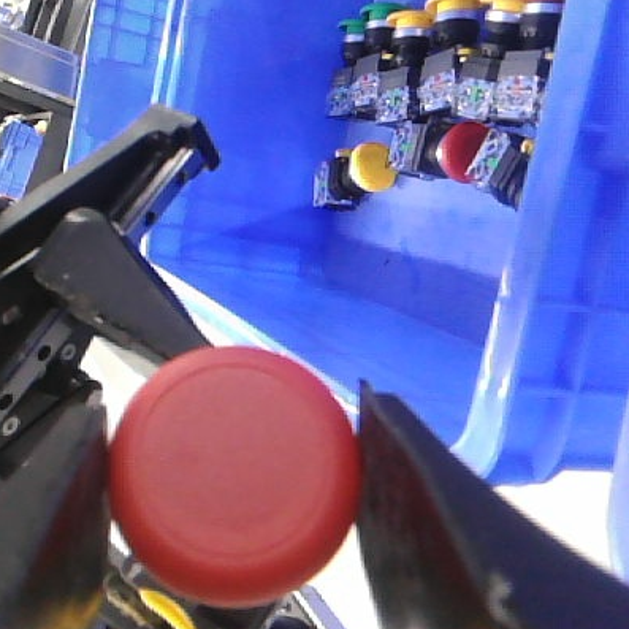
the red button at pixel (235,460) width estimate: 0.033 metres
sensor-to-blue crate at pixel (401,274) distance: 0.539 metres
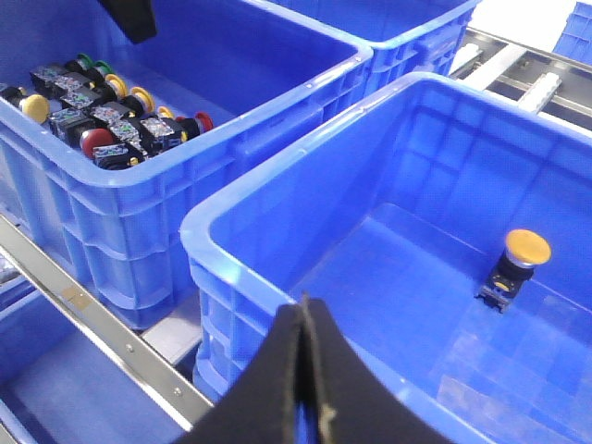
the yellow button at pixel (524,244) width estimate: 0.039 metres
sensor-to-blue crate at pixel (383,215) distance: 0.524 metres
